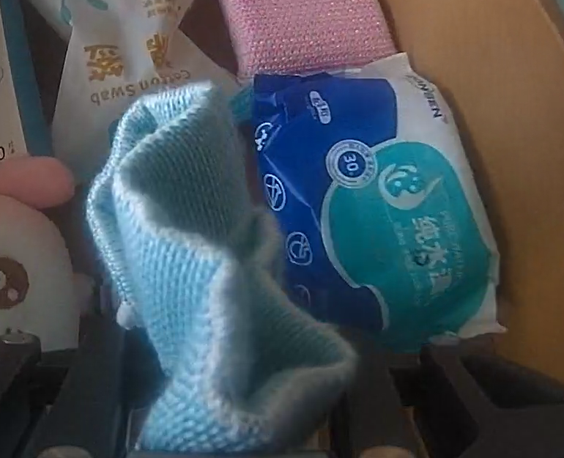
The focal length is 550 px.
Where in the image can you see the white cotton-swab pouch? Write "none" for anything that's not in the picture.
x=127, y=34
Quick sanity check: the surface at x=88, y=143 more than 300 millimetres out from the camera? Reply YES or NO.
NO
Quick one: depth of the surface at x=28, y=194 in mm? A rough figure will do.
~191 millimetres
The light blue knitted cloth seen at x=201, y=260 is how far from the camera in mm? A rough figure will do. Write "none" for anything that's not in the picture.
~80 millimetres
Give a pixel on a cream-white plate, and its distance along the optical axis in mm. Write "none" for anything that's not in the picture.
none
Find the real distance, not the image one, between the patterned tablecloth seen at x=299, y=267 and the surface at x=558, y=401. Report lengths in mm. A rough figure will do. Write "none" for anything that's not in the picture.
none
